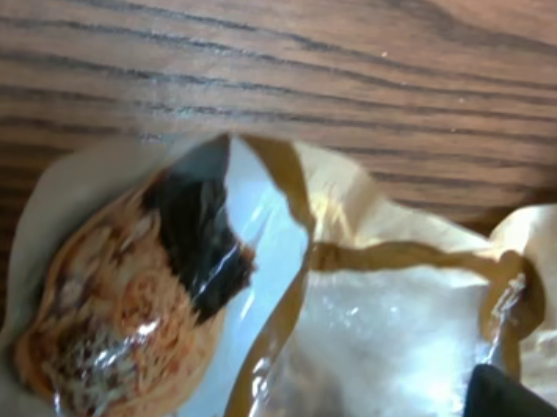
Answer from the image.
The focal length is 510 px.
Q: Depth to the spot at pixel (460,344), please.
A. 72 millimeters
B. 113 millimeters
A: B
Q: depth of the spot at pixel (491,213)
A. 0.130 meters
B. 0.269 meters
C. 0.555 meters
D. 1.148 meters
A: A
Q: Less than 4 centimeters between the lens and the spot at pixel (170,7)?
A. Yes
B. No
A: B
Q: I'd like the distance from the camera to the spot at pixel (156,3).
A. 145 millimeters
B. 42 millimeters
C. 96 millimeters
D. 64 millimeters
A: C
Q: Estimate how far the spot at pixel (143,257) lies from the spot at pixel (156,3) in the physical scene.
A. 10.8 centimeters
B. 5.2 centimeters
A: B
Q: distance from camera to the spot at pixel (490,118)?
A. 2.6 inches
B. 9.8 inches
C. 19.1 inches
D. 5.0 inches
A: D
